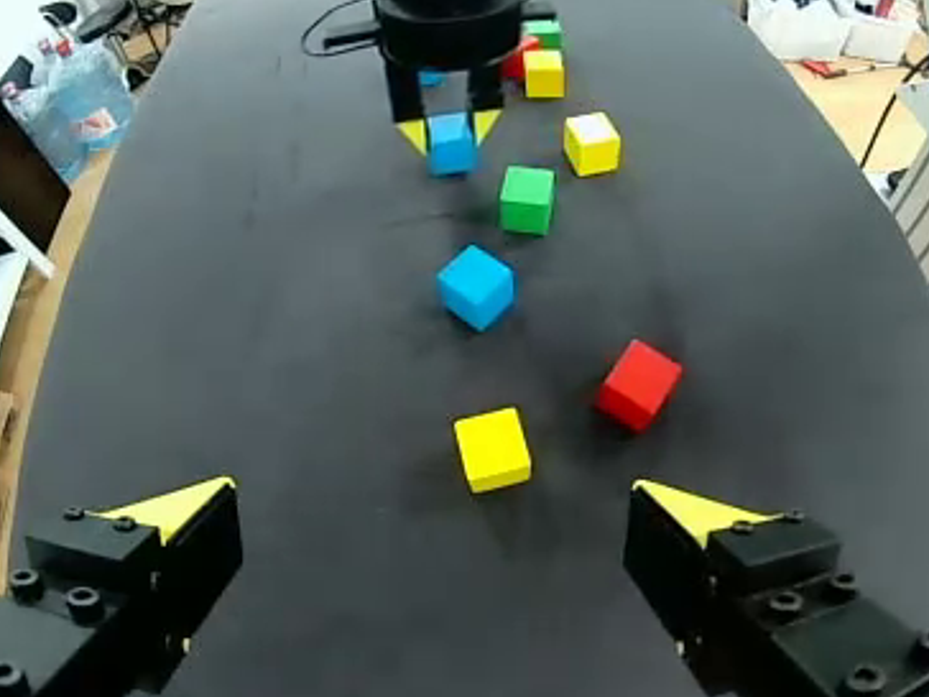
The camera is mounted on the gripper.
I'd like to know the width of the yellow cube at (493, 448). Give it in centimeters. roughly 3.2 centimeters
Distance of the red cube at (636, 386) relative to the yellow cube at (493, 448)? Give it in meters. I get 0.076 meters.
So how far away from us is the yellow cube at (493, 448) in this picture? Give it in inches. Maybe 9.5 inches.
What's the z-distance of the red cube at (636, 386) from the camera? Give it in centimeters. The camera is 24.6 centimeters from the red cube at (636, 386).
